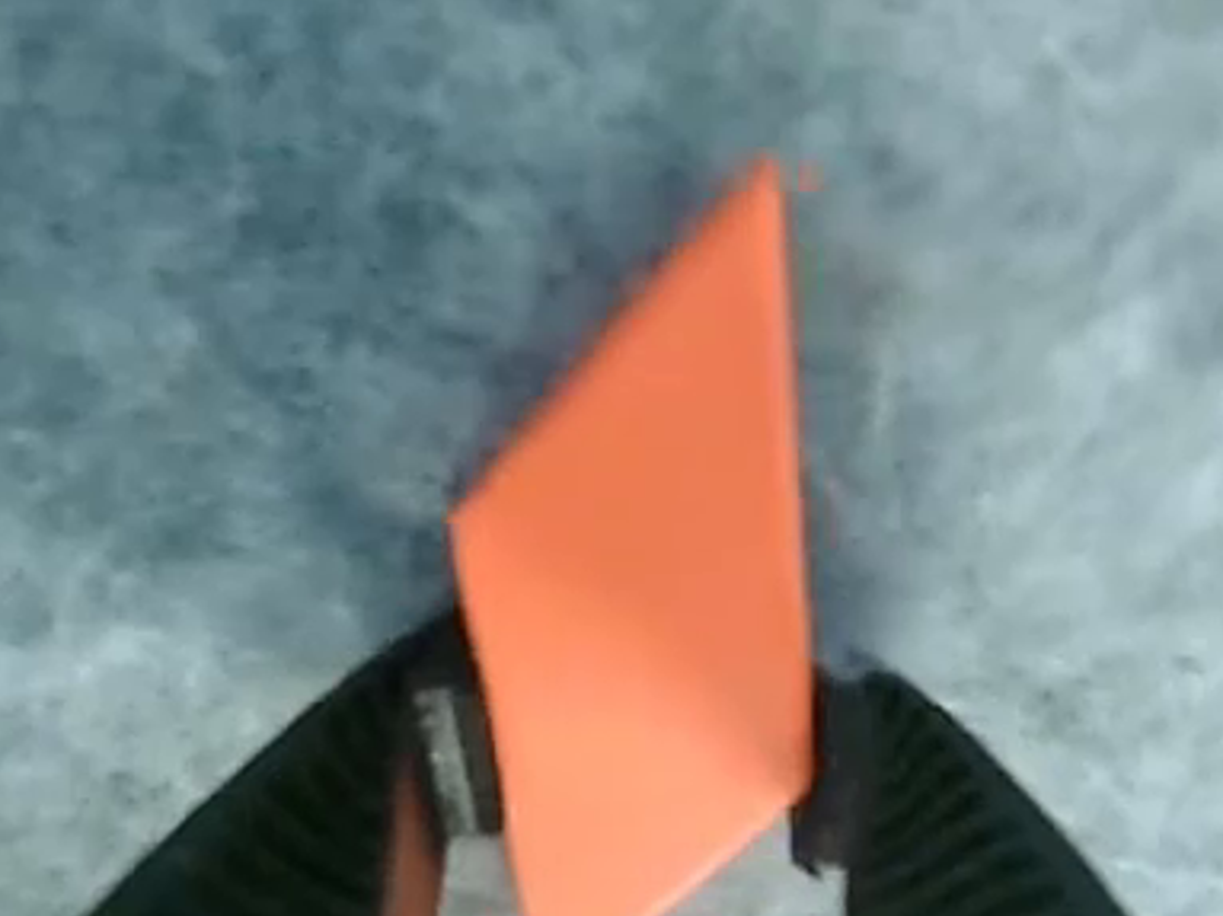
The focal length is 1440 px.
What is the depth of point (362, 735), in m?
0.099
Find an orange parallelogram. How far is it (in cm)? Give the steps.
Position in the image: (640, 592)
Opposite edges: (459, 591), (806, 570)
Size in the image = √((806 − 459)² + (591 − 570)²) = 348 px
Real size ≈ 2.3 cm
Distance from the camera = focal length × real size / size in the image = 1440 × 2.3 / 348 = 9.5 cm
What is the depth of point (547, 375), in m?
0.098
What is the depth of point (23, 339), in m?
0.098
